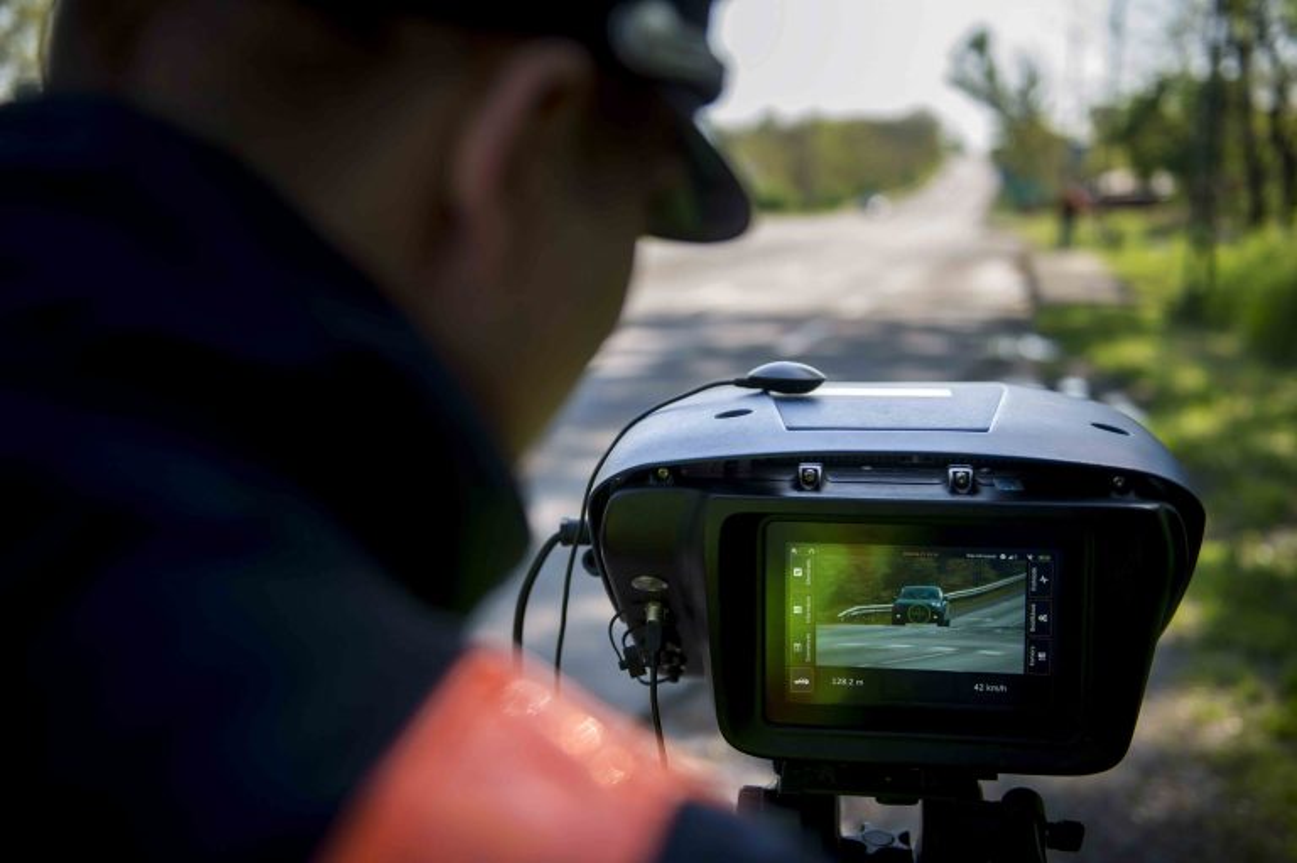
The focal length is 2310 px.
Please determine how far apart the device black housing at pixel (904, 485) and the display screen at pixel (912, 620) are. Measure in cm. Just the number.
7.8
I'd like to know which is nearer the camera: the device black housing at pixel (904, 485) or the point at (80, 299).
point at (80, 299)
Determine the distance from the point at (1172, 554) to the point at (80, 299). Measure in cm. Just the number.
58.9
What depth does the camera see the display screen at pixel (912, 620) at in cm? Just the number.
109.8
Depth to the point at (1172, 554), please. Measure in cm. Just the number.
106.1
How far would I have to move to get from the point at (826, 514) to the point at (115, 14) in a straight line in cm? Just the number.
48.6
Determine whether the point at (115, 14) is located at a distance greater than 30 centimetres from the camera. Answer yes or no.
yes
